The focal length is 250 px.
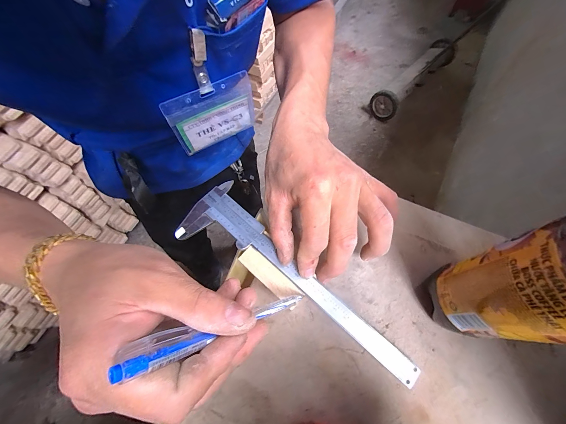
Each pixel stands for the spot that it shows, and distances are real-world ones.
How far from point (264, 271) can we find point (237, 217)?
57mm

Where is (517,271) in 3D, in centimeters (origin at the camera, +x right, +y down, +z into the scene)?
(11.1, 2.8, 11.9)

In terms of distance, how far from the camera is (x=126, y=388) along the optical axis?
0.10 m

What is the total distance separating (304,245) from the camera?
18.4cm

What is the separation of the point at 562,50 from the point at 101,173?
143.3 centimetres

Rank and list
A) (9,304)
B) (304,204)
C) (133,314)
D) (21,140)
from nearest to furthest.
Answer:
(133,314) < (304,204) < (21,140) < (9,304)

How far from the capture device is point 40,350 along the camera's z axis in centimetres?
100.7

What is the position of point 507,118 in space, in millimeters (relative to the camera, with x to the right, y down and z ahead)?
(970, -404, 1084)

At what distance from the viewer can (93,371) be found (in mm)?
99

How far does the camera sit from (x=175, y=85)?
0.884 feet

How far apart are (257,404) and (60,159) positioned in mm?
933

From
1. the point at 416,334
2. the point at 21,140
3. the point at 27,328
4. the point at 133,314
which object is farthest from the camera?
the point at 27,328

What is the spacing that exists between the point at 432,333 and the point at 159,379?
19.8 cm

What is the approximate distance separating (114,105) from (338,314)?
30.9cm

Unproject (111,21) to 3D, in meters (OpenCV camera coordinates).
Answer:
(-0.126, -0.140, 0.184)

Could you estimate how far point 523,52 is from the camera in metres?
1.15

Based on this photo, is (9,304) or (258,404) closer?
(258,404)

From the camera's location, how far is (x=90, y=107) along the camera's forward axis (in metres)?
0.27

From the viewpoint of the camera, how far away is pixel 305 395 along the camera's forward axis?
0.19 metres

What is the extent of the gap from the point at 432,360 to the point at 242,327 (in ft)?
0.53

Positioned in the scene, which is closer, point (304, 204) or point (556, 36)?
point (304, 204)

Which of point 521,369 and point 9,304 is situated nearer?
point 521,369

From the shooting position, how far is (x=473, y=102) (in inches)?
59.36
